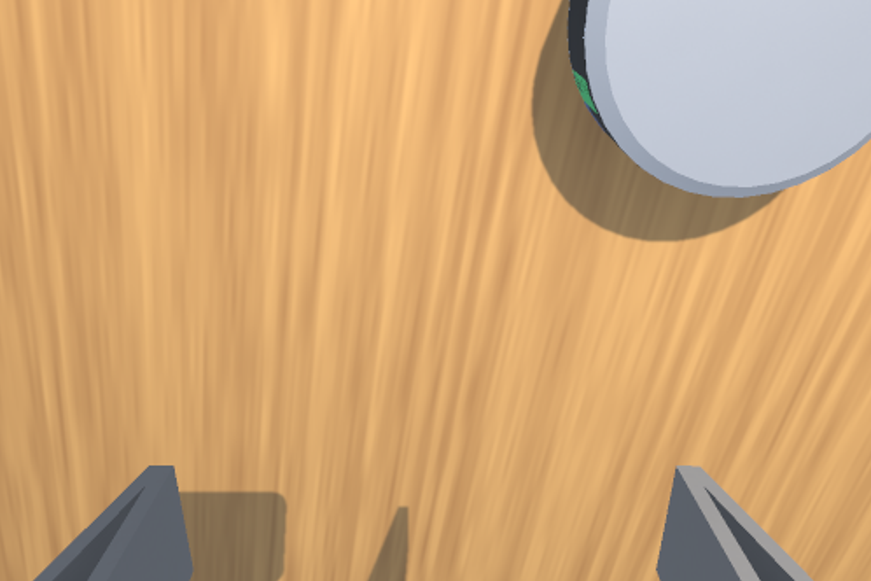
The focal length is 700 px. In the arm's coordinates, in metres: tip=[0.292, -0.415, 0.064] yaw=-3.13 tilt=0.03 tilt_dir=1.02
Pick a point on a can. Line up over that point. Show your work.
Can: pixel (756, 32)
Where the gripper would land: (435, 191)
Offset right in the image ≈ 0.075 m
Offset up in the image ≈ 0.049 m
Image right, in the arm's axes = (cos(yaw), sin(yaw)) = (cos(-3.13), sin(-3.13)) = (-1.000, -0.012)
Image up, in the arm's axes = (-sin(yaw), cos(yaw)) = (0.012, -1.000)
Move = offset right × image right + offset up × image up = 0.075 × (-1.000, -0.012) + 0.049 × (0.012, -1.000) = (-0.074, -0.050) m
Goal = tip + move = (0.292, -0.415) + (-0.074, -0.050) = (0.218, -0.465) m
Length of the move = √((-0.074)² + (-0.050)²) = 0.089 m
Lined up already (within 0.02 m)? 0.089 ≥ 0.02, so no
